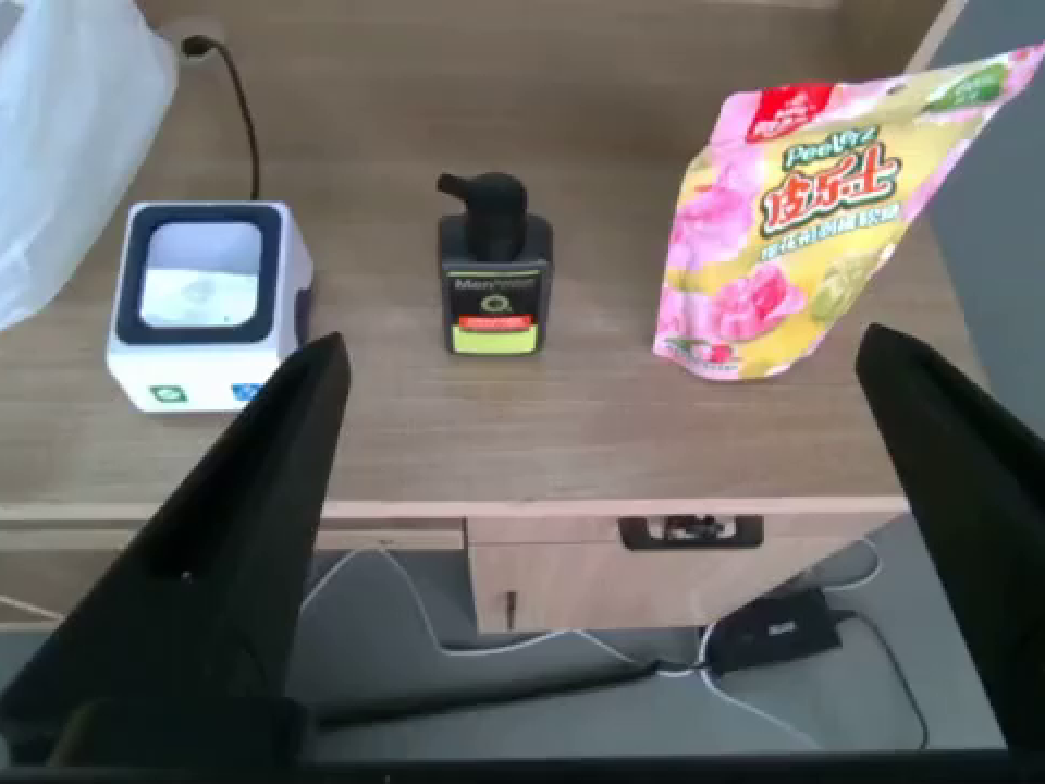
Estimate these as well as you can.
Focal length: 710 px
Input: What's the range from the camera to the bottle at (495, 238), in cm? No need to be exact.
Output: 38 centimeters
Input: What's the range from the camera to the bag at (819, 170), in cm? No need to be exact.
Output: 39 centimeters
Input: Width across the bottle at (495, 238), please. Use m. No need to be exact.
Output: 0.06 meters
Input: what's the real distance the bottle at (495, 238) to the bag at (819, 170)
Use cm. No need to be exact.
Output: 18 centimeters
